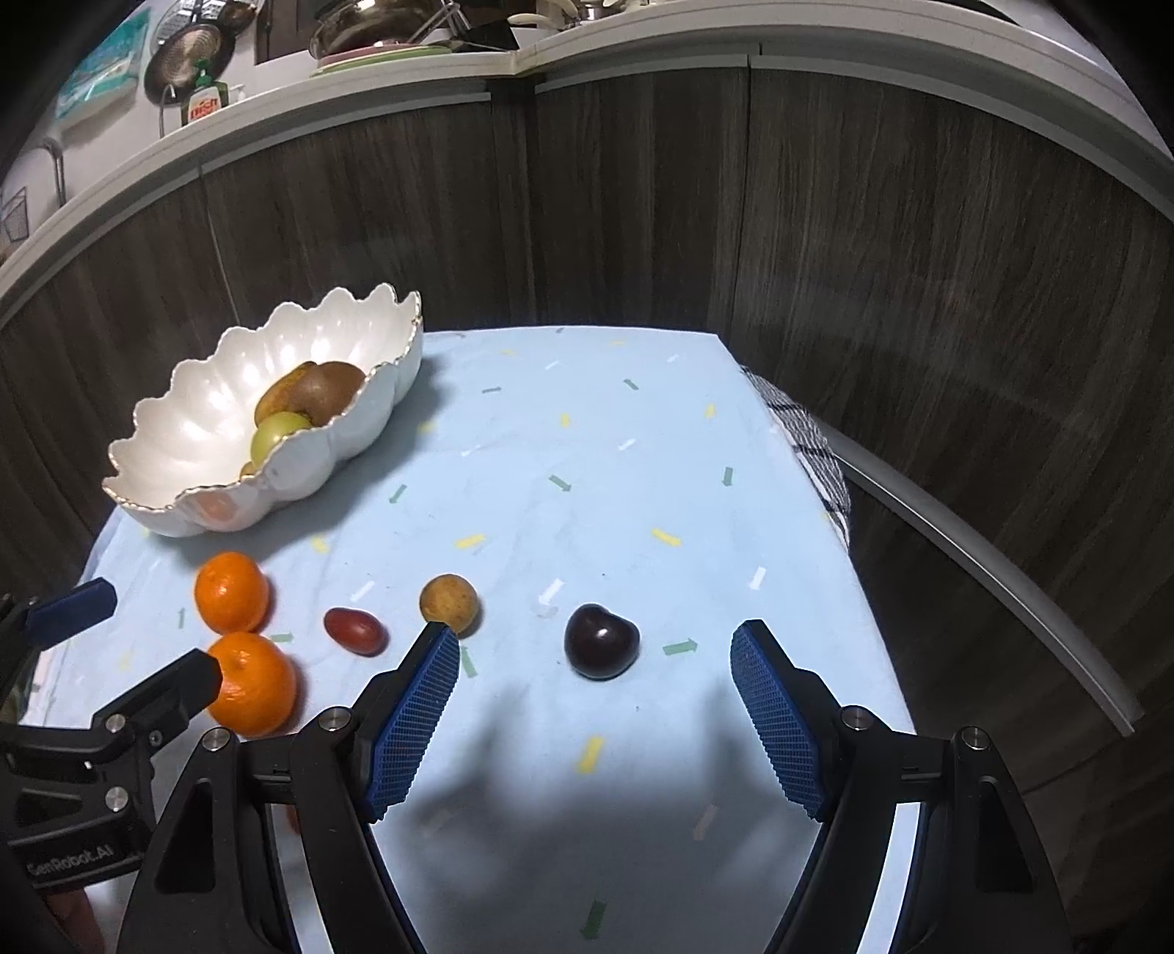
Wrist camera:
In image terms, the vertical direction the dark plum-like fruit seen at (x=601, y=643) must move to reach the white scalloped bowl seen at (x=210, y=409) is up.
the depth move for the white scalloped bowl seen at (x=210, y=409) to reach the small brown fruit seen at (x=450, y=601), relative to the camera, is closer
For the white scalloped bowl seen at (x=210, y=409) to get to the light blue cloth seen at (x=690, y=492), it must be dragged across the image to the right.
